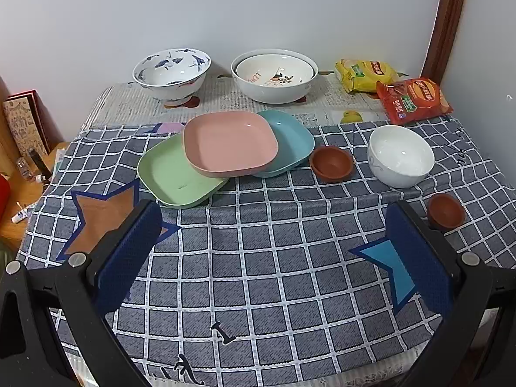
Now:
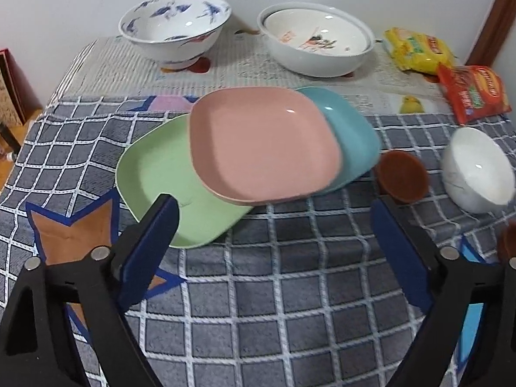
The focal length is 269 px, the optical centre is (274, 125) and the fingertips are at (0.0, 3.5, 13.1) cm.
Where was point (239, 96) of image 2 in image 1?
[215, 117]
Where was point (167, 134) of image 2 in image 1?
[170, 145]
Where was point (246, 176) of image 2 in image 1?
[219, 163]
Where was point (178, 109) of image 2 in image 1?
[177, 130]
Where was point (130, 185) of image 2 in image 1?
[147, 176]
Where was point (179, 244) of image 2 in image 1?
[177, 206]
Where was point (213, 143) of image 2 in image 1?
[199, 146]
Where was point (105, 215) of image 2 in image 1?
[129, 195]
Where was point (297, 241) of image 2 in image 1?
[252, 202]
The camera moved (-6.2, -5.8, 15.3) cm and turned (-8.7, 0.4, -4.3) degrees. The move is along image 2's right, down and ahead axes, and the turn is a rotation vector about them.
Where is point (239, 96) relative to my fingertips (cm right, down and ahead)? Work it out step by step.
Same point in image 1: (215, 117)
Lens distortion: small
With the camera's turn undone = (215, 117) rotated by (8.7, -0.4, 4.3) degrees = (214, 71)
Shift in x = 214 - 239 = -25 px
Pixels from centre = 214 - 274 = -60 px
Depth = (focal length · move right - pixels from centre · move ahead) / shift = (269 · (-6.2) - (-60) · 15.3) / (-25) = (-1667.8 - (-918)) / (-25) = -749.8 / (-25) = 30.0 cm
Right of the camera ≈ -3.9 cm
Down from the camera ≈ -3.4 cm
Offset = (right, down, depth) - fingertips = (-3.9, -3.4, 30.0) - (0.0, 3.5, 13.1) = (-3.9, -6.9, 16.9) cm
Between the fingers? no
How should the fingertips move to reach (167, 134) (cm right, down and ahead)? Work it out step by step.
Same point in image 1: (170, 145)
Lens distortion: small
With the camera's turn undone = (170, 145) rotated by (8.7, -0.4, 4.3) degrees = (168, 96)
Shift in y = 96 - 134 = -38 px
Pixels from centre = 96 - 125 = -29 px
Depth = (focal length · move down - pixels from centre · move ahead) / shift = (269 · (-5.8) - (-29) · 15.3) / (-38) = (-1560.2 - (-443.7)) / (-38) = -1116.5 / (-38) = 29.4 cm
Right of the camera ≈ -12.4 cm
Down from the camera ≈ 1.0 cm
Offset = (right, down, depth) - fingertips = (-12.4, 1.0, 29.4) - (0.0, 3.5, 13.1) = (-12.4, -2.5, 16.3) cm
Between the fingers? no
